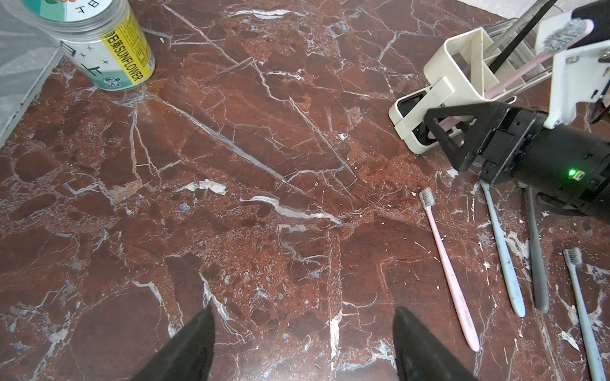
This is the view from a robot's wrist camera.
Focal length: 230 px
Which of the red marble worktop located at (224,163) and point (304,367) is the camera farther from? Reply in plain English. As for the red marble worktop located at (224,163) and point (304,367), the farther away is the red marble worktop located at (224,163).
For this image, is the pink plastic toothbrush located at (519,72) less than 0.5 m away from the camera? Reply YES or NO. YES
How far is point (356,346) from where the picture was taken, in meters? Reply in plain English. The estimated depth of point (356,346) from the camera is 0.253 m.
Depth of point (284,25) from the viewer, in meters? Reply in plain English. Measured from the camera, point (284,25) is 0.366 m away.
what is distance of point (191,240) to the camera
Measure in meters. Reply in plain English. Looking through the camera, point (191,240) is about 0.252 m away.
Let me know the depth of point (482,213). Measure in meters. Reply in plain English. From the look of it, point (482,213) is 0.333 m from the camera.
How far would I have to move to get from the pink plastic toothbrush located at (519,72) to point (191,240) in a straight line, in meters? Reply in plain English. Taking depth into account, the pink plastic toothbrush located at (519,72) and point (191,240) are 0.381 m apart.
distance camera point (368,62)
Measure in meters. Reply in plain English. From the viewpoint of this photo, point (368,62) is 0.376 m away.
